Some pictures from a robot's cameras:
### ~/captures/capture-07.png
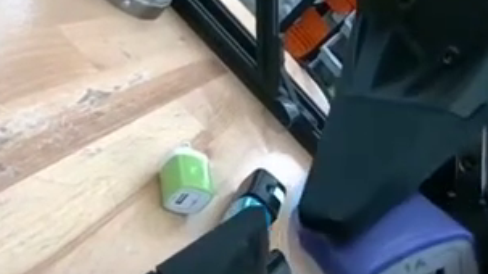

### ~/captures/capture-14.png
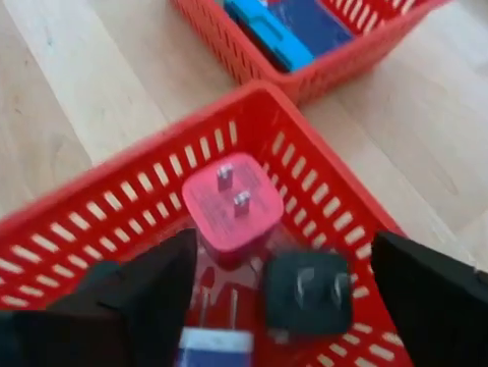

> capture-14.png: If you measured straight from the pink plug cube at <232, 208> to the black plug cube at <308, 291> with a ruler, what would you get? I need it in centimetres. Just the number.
4.1
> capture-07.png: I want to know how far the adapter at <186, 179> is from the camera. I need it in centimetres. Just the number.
34.4
